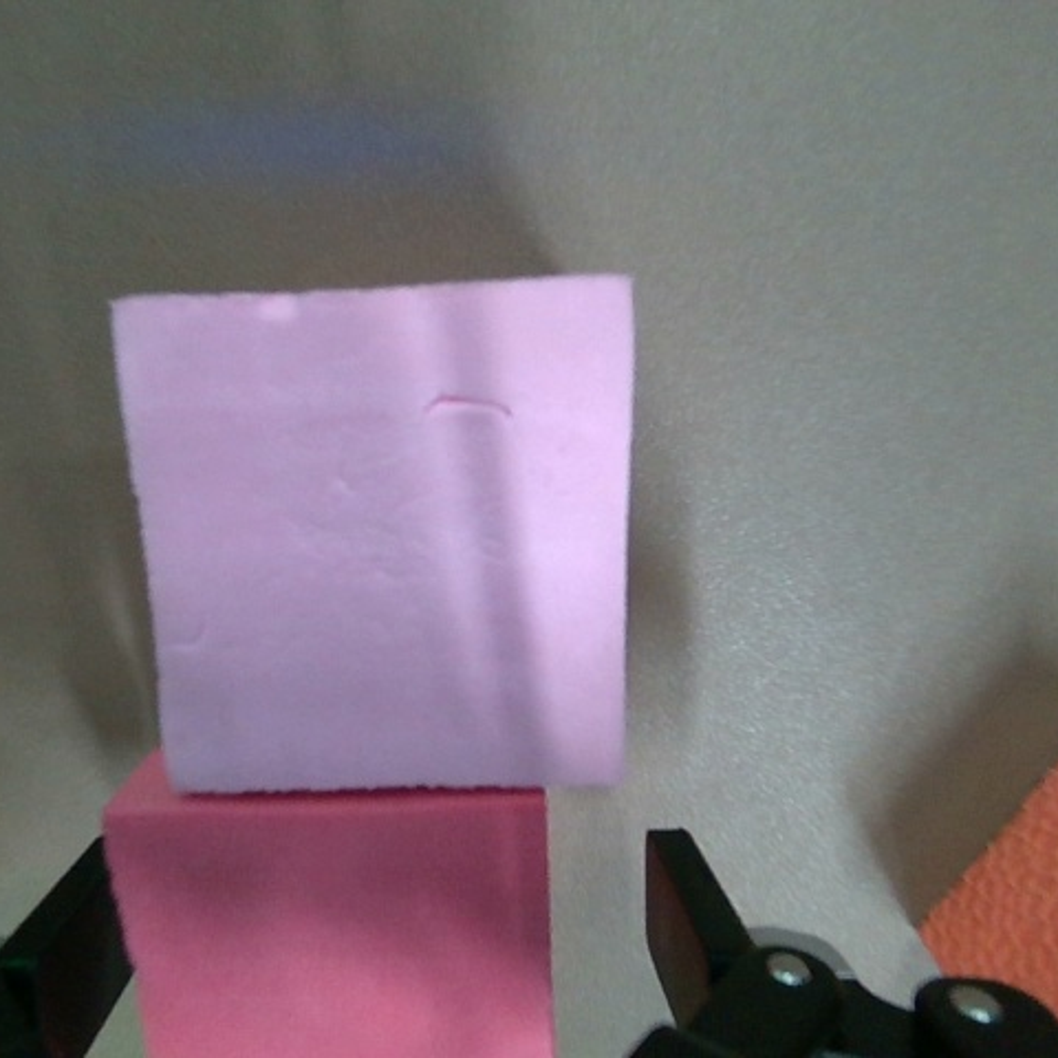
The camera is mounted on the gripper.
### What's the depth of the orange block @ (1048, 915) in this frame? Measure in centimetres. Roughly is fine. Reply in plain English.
The orange block @ (1048, 915) appears at a camera distance of 15 centimetres.

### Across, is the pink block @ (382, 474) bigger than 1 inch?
Yes

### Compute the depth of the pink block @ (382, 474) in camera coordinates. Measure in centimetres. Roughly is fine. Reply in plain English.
The pink block @ (382, 474) sits 10 centimetres from the camera.

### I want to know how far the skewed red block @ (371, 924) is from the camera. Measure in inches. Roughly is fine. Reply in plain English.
The distance from the camera to the skewed red block @ (371, 924) is 4 inches.

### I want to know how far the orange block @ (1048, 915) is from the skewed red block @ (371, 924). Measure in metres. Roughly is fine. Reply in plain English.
The direct distance between the orange block @ (1048, 915) and the skewed red block @ (371, 924) works out to 0.12 metres.

